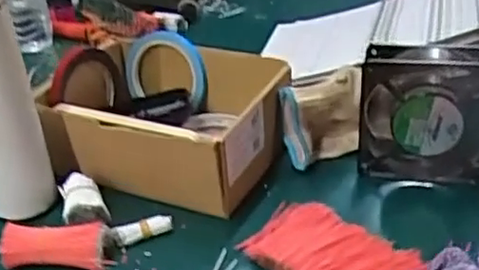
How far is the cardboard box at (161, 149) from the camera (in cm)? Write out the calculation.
Endpoints: (43, 131), (280, 131)
Physical span ≈ 24.3 cm
Span in pixels = 280 - 43 = 237 px
Focal length ≈ 640 px
Depth = focal length × physical span / span in pixels = 640 × 24.3 / 237 = 65.6 cm
